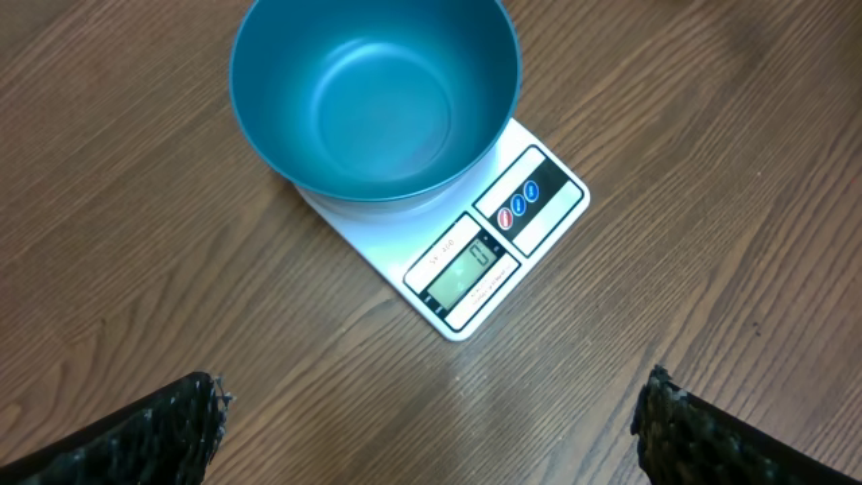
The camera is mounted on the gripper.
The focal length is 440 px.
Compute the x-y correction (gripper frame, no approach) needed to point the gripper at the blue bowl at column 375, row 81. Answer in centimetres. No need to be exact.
To center the blue bowl at column 375, row 81 on the tool axis, the gripper moves 4 centimetres to the left and 4 centimetres up.
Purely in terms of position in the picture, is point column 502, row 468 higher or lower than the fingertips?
Point column 502, row 468 is lower in the picture.
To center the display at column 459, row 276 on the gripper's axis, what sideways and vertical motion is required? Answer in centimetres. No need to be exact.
The alignment correction needed for the display at column 459, row 276 in the gripper frame is 2 centimetres to the right and 8 centimetres down.
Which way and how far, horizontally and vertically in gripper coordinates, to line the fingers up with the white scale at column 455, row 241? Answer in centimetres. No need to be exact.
Go 2 centimetres to the right and 6 centimetres down.
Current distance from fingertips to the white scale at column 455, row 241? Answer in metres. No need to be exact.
The gap is 0.22 metres.
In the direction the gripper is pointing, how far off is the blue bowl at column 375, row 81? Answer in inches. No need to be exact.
10 inches ahead.
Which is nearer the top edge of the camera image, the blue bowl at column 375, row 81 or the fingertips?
The blue bowl at column 375, row 81 is closer to the top edge than the fingertips.
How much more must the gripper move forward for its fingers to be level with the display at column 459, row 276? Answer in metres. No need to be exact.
About 0.19 metres.
